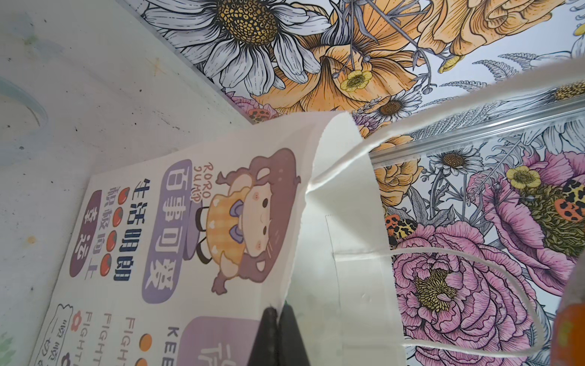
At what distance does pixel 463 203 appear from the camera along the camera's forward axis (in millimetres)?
711

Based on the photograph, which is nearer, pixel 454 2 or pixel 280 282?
pixel 280 282

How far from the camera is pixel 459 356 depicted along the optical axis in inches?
24.71

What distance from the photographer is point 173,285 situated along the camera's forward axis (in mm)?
144

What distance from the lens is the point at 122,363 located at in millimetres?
143

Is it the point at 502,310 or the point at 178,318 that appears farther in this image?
the point at 502,310

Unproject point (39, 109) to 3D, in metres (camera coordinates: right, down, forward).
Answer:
(-0.250, -0.068, 0.235)

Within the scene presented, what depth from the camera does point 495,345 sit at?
607 mm

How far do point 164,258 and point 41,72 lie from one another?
246 mm

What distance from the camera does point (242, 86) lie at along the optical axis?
0.537 metres

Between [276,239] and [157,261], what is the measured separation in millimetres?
93

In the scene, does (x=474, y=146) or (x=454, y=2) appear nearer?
(x=454, y=2)

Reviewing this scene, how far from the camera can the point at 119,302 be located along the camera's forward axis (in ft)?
0.538

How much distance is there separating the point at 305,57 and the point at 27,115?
41.1 centimetres

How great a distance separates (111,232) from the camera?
0.199 meters

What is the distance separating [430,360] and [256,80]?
2.454ft

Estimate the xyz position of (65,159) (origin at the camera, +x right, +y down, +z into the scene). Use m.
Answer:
(-0.233, -0.022, 0.246)
